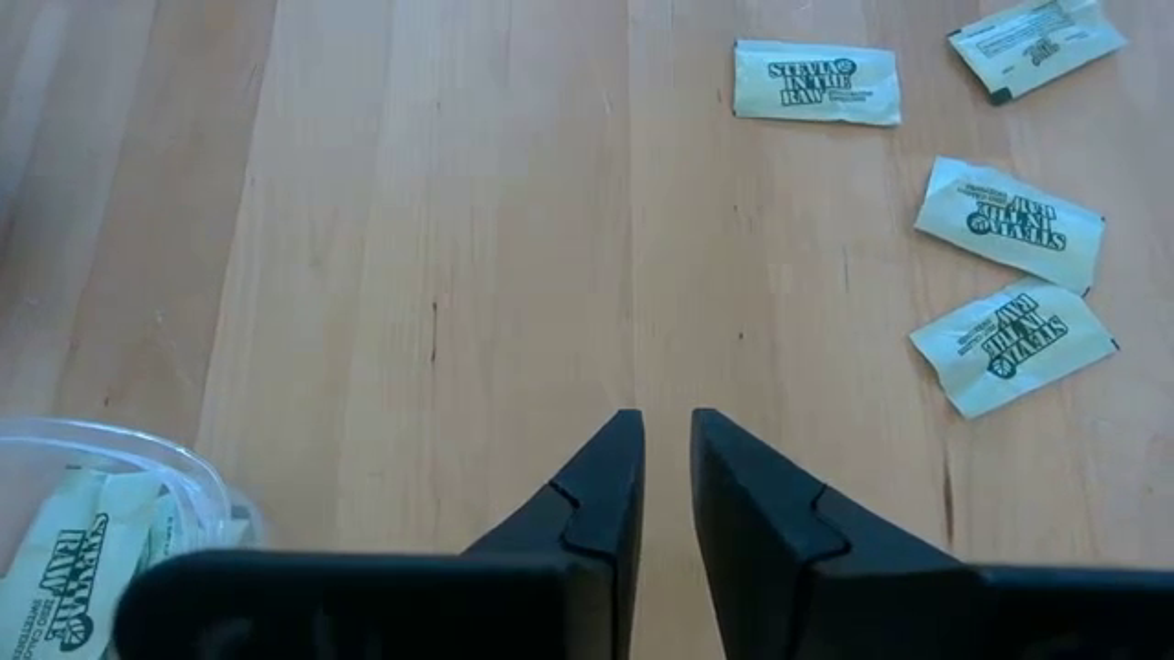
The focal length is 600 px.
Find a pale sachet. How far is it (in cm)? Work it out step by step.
Pixel: (1024, 336)
Opposite edges: (992, 295), (1036, 388)
Size in the image = sqrt((1036 - 992)^2 + (388 - 295)^2) = 103 px
True size: about 3.3 cm
Depth = focal length * true size / size in the image = 600 * 3.3 / 103 = 19.2 cm
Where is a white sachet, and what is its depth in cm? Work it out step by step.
Pixel: (996, 217)
Opposite edges: (927, 189), (1098, 255)
Size in the image = sqrt((1098 - 927)^2 + (255 - 189)^2) = 183 px
True size: about 6.2 cm
Depth = focal length * true size / size in the image = 600 * 6.2 / 183 = 20.3 cm
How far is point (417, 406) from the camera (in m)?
0.19
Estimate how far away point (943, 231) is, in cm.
20.9
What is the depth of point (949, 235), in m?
0.21
